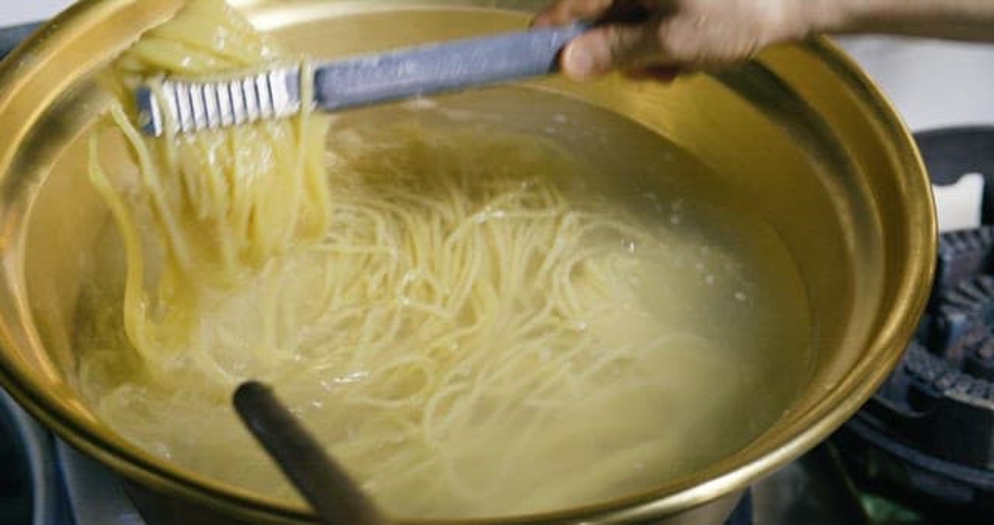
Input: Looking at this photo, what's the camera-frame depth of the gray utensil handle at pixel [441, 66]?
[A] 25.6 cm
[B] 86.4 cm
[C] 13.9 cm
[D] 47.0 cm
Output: [B]
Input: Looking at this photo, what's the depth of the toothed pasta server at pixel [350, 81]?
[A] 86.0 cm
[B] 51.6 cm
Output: [A]
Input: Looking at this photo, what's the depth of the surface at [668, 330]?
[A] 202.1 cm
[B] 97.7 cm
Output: [B]
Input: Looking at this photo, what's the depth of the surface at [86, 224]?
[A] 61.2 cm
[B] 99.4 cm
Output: [B]
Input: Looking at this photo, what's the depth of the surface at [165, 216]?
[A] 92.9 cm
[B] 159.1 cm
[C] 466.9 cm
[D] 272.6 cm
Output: [A]
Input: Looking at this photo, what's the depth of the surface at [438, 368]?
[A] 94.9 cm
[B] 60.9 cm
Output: [A]
